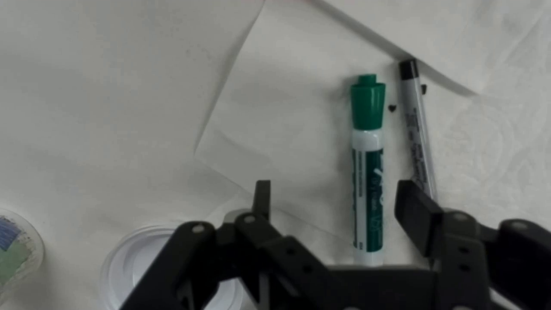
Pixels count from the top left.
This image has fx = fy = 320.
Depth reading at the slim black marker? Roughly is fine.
Approx. 18 cm

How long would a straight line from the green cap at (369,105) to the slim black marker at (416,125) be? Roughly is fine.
Approx. 3 cm

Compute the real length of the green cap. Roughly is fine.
Approx. 3 cm

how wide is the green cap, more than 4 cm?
No

